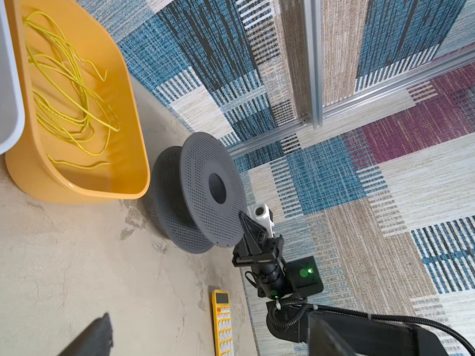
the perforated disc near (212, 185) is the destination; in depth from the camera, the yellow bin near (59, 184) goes farther
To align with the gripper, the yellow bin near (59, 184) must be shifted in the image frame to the right.
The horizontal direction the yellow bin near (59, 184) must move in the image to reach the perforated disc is right.
